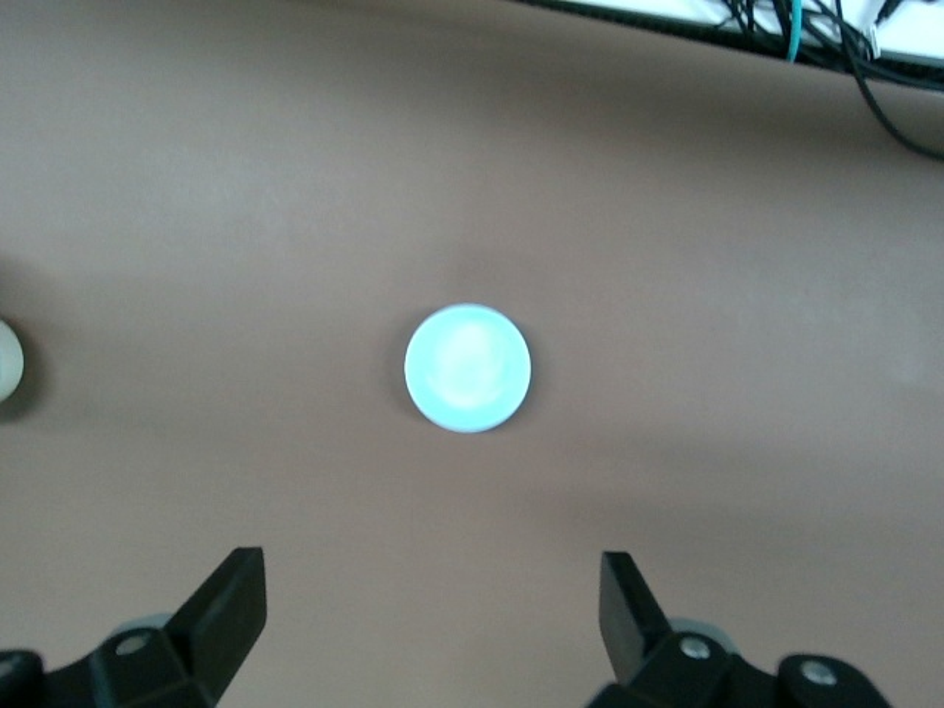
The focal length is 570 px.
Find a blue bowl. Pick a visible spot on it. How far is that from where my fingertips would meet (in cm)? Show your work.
Where the fingertips would meet: pixel (438, 564), depth ≈ 16.4 cm
Blue bowl: pixel (468, 368), depth ≈ 58.7 cm
Forward = object depth - fingertip depth = 58.7 - 16.4 = 42.3 cm
Right of the fingertips ≈ 0.3 cm
Down from the fingertips ≈ -4.8 cm
Distance = sqrt(forward^2 + right^2 + down^2) = sqrt(42.3^2 + 0.3^2 + (-4.8)^2) = 42.6 cm
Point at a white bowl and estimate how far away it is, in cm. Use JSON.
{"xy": [8, 362], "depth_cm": 57.0}
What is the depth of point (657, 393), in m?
0.59
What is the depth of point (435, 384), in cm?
58.5
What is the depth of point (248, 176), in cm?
57.1
